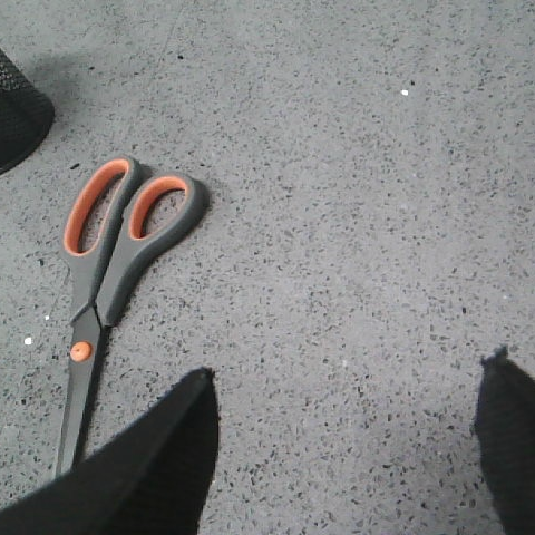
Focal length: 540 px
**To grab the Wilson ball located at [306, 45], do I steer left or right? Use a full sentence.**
I can't see the Wilson ball here.

